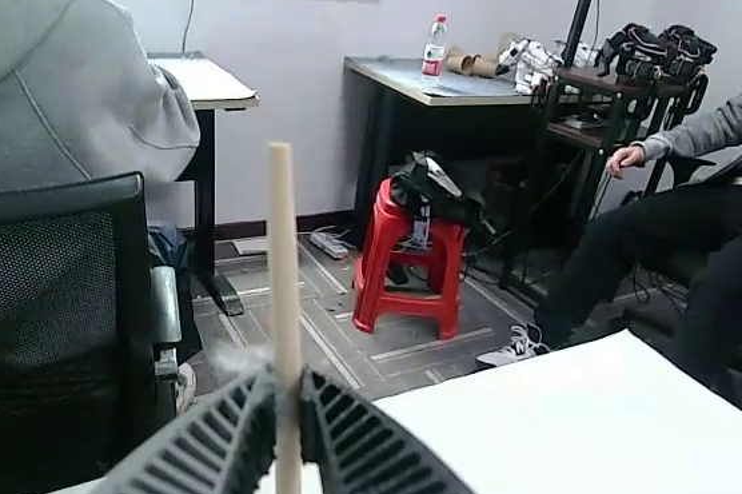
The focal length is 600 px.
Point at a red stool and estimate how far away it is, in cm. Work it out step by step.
Position in the image: (390, 226)
Edges: (363, 255), (459, 264)
Apparent size = √((459 - 363)² + (264 - 255)²) = 96 px
True size ≈ 31.4 cm
Distance = focal length · true size / apparent size = 600 · 31.4 / 96 = 196.2 cm
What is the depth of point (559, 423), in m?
0.531
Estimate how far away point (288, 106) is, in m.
2.435
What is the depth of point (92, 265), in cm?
59.2
